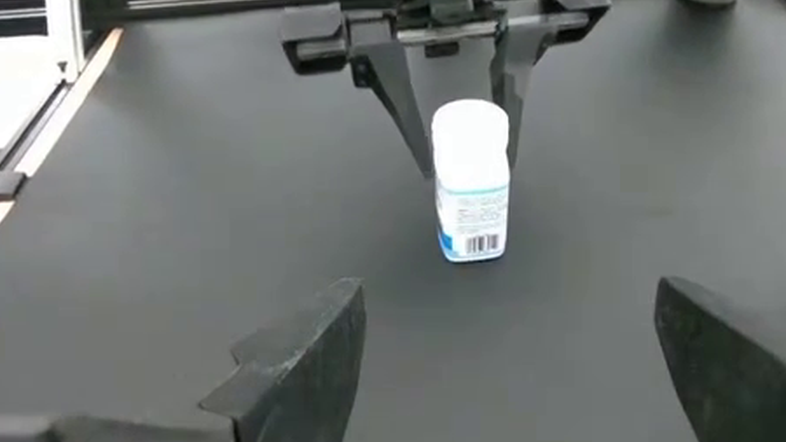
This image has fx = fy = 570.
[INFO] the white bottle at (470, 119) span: 92 millimeters.
